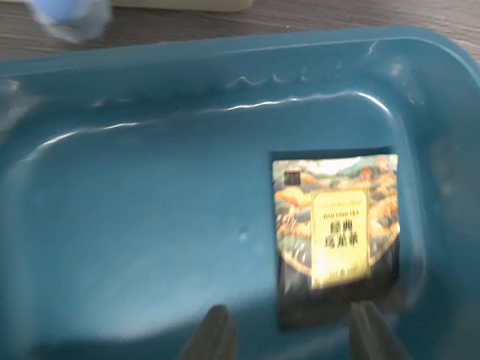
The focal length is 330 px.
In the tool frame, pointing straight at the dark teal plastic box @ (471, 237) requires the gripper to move down.
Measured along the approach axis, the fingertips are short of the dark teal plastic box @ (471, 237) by 8 cm.
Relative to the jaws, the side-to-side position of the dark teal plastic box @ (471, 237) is 10 cm right.
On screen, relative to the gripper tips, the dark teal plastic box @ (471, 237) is higher.
